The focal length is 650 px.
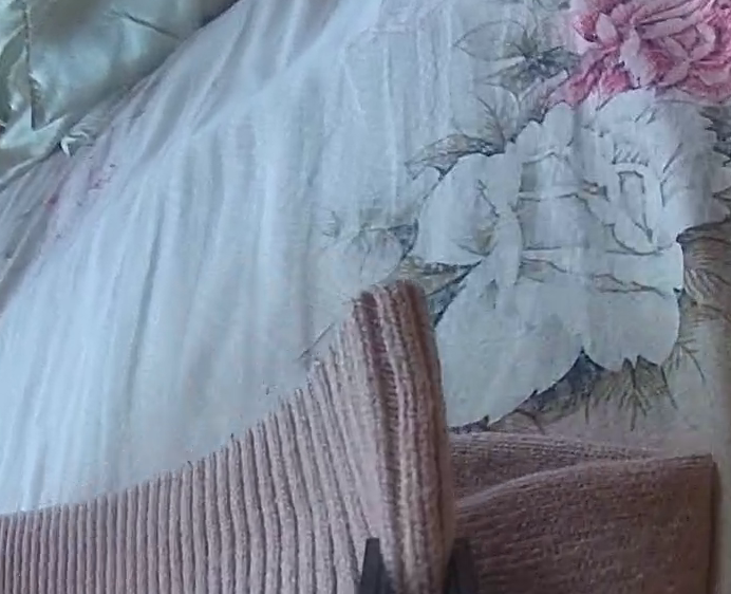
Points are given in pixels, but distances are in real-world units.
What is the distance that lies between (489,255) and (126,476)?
21.9 centimetres

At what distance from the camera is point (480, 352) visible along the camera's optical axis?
23.2cm

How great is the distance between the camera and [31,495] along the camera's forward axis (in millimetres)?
385

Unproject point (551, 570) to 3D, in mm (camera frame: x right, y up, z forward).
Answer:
(46, -67, 147)

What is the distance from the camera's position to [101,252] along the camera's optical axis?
1.558ft

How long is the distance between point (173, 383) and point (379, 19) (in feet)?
0.893

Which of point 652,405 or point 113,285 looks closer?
point 652,405

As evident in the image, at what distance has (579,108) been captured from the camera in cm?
26.3

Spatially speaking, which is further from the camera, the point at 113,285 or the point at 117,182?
the point at 117,182

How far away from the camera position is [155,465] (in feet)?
1.015

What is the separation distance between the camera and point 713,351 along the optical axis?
0.177 meters

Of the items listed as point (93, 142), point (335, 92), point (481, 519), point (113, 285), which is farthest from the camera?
point (93, 142)

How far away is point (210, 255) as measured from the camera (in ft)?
1.232

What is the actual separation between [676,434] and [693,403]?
1.1 cm

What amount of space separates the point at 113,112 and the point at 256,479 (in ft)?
2.085

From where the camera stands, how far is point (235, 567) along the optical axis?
15.8 centimetres

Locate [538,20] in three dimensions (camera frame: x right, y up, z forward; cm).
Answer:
(8.7, 14.9, 31.3)
